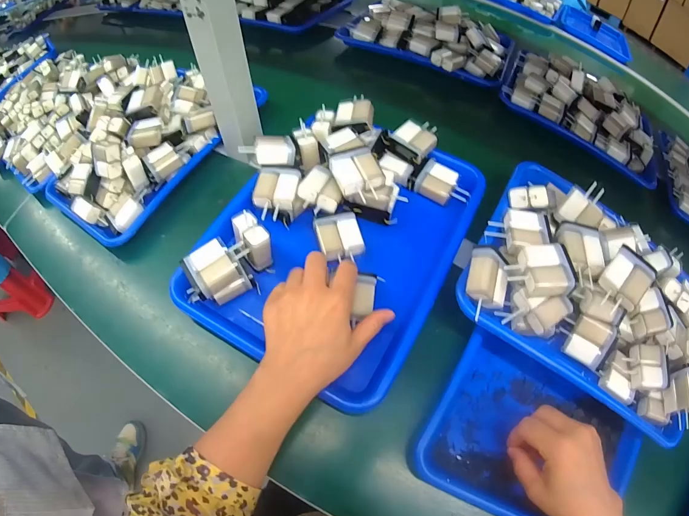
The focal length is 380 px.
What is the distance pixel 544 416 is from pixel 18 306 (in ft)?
5.463

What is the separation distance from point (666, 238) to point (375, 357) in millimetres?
695

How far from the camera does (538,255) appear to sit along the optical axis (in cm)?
30.7

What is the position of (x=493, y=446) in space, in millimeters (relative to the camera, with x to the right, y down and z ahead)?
(148, 181, 312)

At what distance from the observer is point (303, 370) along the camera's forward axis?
282mm

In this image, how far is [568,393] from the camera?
0.338m

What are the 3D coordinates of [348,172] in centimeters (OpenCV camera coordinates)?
(0.4, -9.0, 38.7)

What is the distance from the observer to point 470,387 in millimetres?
345

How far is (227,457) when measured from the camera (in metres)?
0.262

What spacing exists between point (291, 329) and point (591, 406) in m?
0.339

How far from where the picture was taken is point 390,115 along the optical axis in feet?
2.412

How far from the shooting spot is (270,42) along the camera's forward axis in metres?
0.752

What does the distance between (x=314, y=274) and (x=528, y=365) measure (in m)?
0.246

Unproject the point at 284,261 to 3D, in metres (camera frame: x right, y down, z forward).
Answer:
(-0.065, 0.004, 0.402)

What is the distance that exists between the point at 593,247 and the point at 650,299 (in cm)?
8.7

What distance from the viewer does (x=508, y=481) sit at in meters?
0.294

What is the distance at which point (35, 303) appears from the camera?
1.077 meters
